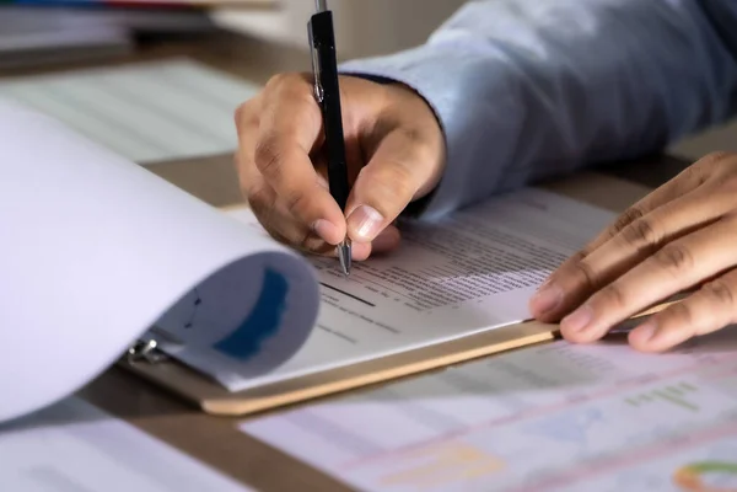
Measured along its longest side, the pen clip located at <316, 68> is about 40 millimetres.
